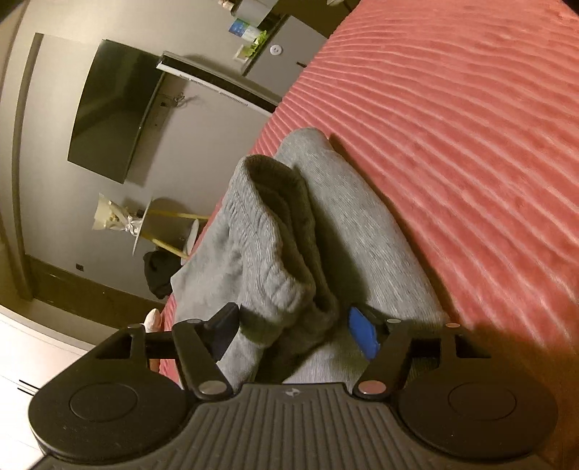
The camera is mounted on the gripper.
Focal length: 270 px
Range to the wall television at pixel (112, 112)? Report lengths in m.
Roughly 1.364 m
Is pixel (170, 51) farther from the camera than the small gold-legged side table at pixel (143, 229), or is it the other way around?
The small gold-legged side table at pixel (143, 229)
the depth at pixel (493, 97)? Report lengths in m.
Roughly 0.124 m
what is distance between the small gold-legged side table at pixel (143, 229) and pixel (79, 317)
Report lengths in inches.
Roughly 84.3 in
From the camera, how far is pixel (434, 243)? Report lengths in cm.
Roughly 14.6 cm
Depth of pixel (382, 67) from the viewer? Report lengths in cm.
Roughly 23.9 cm
